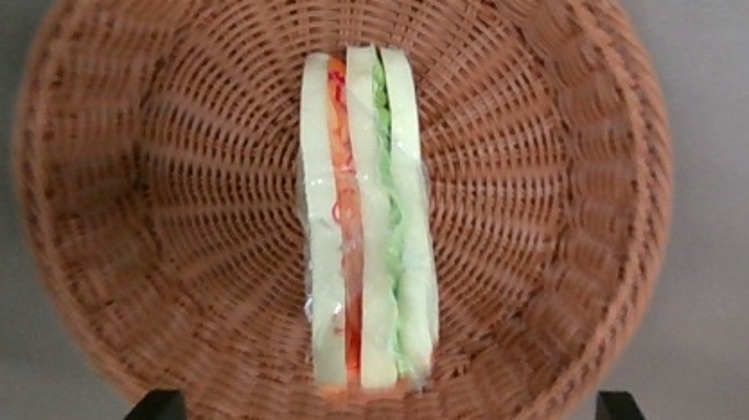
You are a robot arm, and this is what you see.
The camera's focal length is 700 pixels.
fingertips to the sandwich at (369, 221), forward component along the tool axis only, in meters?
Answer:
0.13
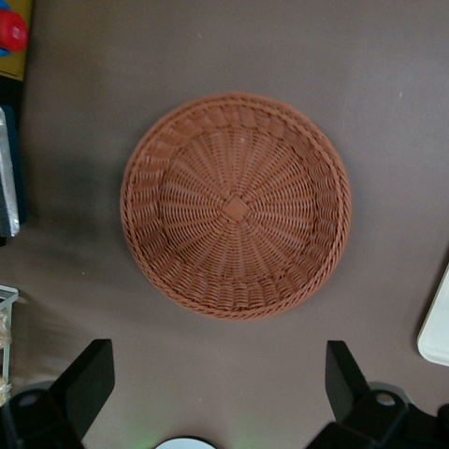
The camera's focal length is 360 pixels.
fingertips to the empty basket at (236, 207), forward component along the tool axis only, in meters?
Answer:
0.35
